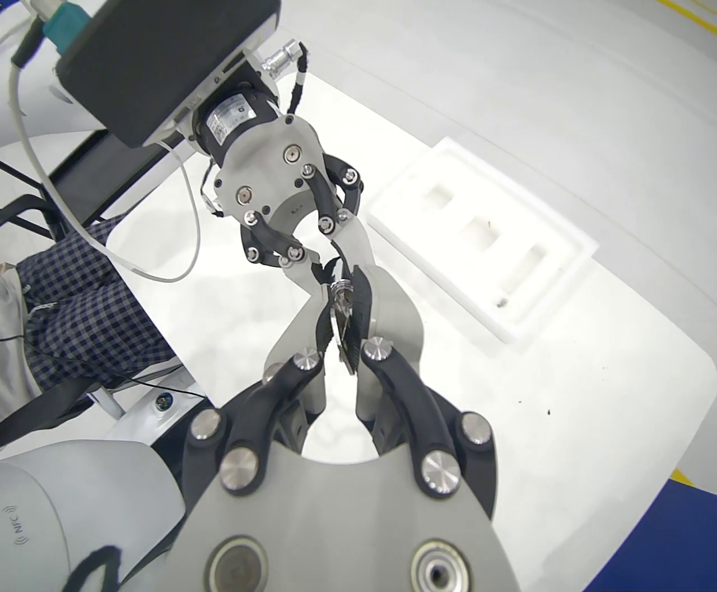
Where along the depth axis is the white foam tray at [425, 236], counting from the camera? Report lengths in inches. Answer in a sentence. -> Measured from the camera, the white foam tray at [425, 236] is 16.9 in away.
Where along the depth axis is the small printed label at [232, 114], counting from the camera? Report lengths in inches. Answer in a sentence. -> Measured from the camera, the small printed label at [232, 114] is 6.3 in away.
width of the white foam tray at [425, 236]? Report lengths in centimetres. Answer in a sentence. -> To fit around the white foam tray at [425, 236], the fingers should spread 21.4 cm.
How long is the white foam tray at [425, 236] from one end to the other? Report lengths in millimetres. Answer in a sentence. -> The object referred to as the white foam tray at [425, 236] is roughly 313 mm long.
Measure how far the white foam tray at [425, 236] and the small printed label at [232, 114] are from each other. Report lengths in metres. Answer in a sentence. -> distance from the white foam tray at [425, 236] to the small printed label at [232, 114] is roughly 0.333 m
